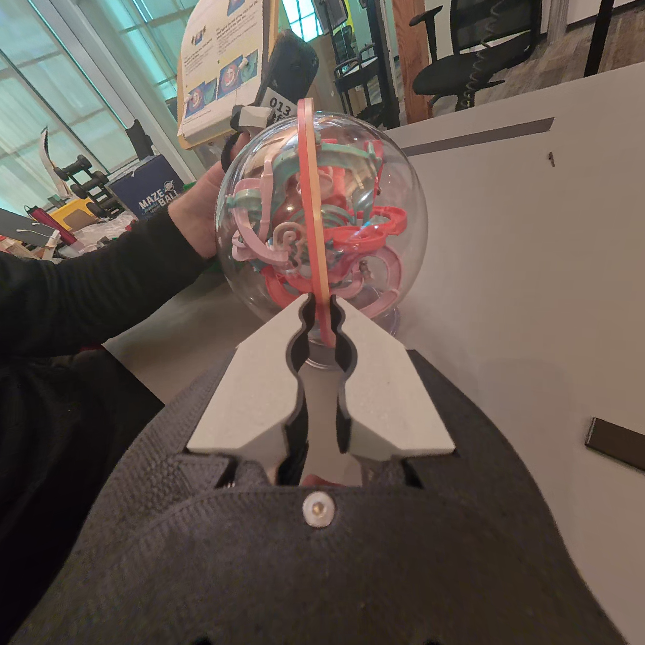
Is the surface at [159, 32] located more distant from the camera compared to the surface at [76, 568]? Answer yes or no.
Yes.
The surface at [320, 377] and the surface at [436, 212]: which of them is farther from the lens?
The surface at [436, 212].
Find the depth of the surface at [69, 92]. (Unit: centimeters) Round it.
Roughly 396 cm.
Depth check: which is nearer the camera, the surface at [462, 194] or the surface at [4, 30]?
The surface at [462, 194].
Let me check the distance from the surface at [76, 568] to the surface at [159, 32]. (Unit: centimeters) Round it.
Roughly 719 cm.
